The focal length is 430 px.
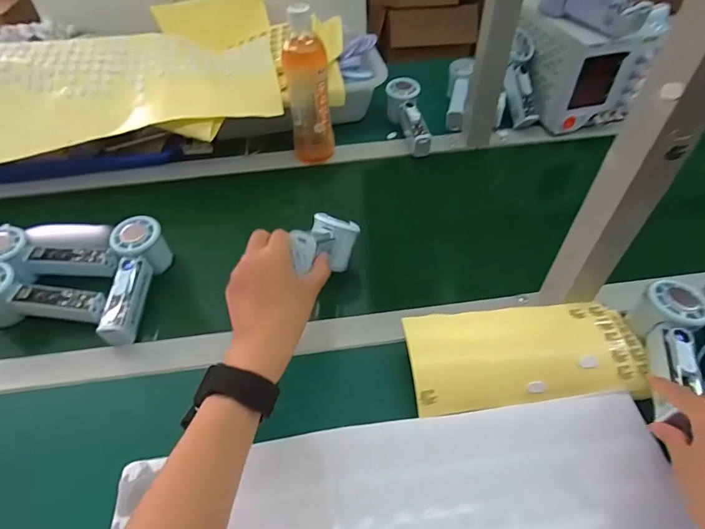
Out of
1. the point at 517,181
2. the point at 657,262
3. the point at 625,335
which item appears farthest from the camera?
the point at 657,262

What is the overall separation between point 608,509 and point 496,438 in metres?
0.10

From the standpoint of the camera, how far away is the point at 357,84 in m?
0.72

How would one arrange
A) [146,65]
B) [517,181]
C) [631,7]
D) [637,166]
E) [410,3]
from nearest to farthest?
1. [637,166]
2. [631,7]
3. [146,65]
4. [517,181]
5. [410,3]

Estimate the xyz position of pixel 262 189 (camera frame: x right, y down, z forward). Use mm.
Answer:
(-160, -133, 761)

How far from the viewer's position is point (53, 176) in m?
0.68

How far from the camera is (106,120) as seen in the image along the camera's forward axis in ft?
2.02

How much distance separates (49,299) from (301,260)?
31.3 centimetres

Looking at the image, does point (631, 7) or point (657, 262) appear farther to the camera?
point (657, 262)

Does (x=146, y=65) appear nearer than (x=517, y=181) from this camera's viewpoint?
Yes

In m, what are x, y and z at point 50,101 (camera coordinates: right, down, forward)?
(-0.446, -0.241, 0.632)

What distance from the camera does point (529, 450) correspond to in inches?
15.45

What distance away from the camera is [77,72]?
0.66 metres

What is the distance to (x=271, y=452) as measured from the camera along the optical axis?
1.213 feet

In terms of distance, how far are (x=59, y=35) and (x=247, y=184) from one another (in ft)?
1.45

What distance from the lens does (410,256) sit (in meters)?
1.07

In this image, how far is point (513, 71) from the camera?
0.70m

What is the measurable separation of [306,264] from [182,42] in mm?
527

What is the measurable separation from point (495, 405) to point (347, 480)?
0.514ft

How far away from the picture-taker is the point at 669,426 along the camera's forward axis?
0.37 meters

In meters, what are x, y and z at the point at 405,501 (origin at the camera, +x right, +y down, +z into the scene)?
(0.045, 0.198, 0.358)

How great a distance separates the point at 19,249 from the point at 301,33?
44.0 centimetres
